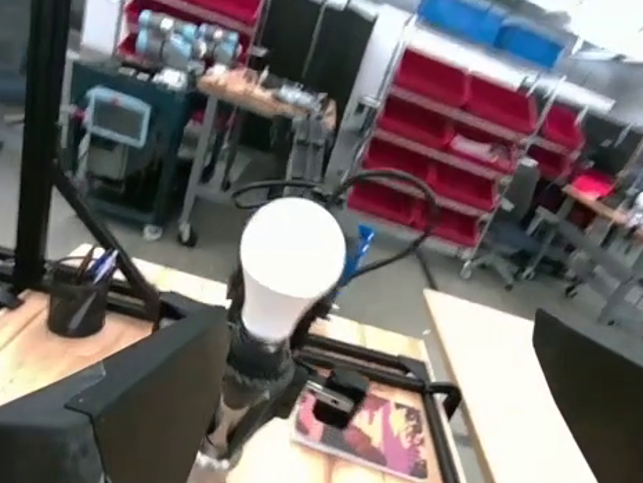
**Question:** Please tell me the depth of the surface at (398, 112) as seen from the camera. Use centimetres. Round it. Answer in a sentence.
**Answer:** From the viewpoint of this photo, the surface at (398, 112) is 334 cm away.

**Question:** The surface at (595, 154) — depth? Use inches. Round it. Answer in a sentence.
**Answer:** Looking through the camera, the surface at (595, 154) is about 157 in away.

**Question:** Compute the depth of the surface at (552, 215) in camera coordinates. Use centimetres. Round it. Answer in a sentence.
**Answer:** The z-distance from the camera to the surface at (552, 215) is 374 cm.

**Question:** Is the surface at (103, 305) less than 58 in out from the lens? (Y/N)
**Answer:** Y.

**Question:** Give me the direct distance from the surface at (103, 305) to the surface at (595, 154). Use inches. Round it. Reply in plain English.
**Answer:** Straight-line distance, the surface at (103, 305) to the surface at (595, 154): 175 in.

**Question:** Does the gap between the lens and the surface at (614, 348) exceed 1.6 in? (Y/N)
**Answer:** Y.

